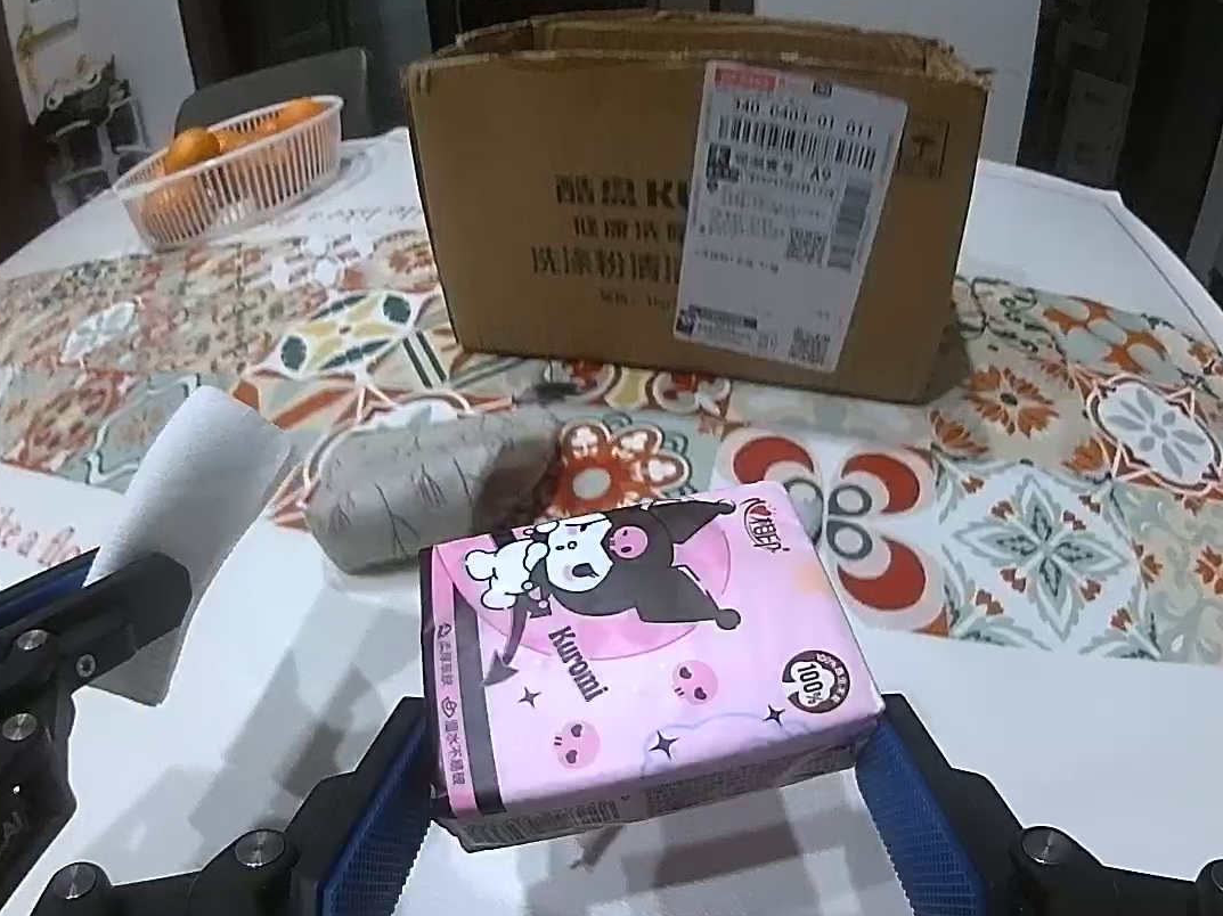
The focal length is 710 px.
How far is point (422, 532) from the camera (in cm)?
23.2
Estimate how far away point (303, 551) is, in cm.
25.4
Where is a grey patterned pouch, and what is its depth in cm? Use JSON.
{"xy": [423, 496], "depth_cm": 22.8}
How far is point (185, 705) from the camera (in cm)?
20.4
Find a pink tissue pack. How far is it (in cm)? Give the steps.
Pixel: (639, 654)
Endpoints: (429, 703), (846, 621)
Size in the image = √((846 - 429)² + (703 - 621)²) = 425 px
Actual size ≈ 6.6 cm
Distance = focal length × actual size / size in the image = 710 × 6.6 / 425 = 11.0 cm
